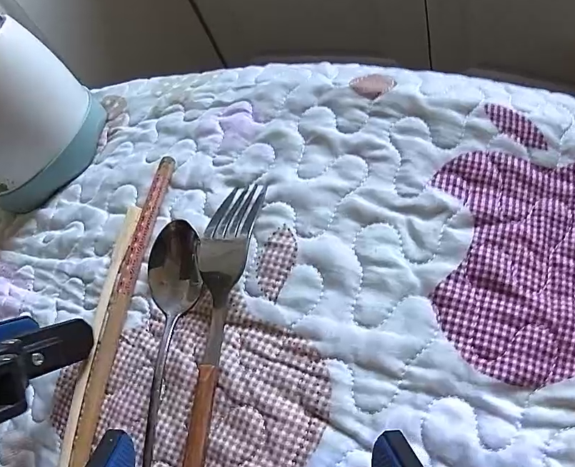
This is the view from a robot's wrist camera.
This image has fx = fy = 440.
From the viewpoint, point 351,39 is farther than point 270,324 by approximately 64.4 centimetres.
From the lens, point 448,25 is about 71.0 centimetres away.
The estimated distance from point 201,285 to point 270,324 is 3.7 centimetres.
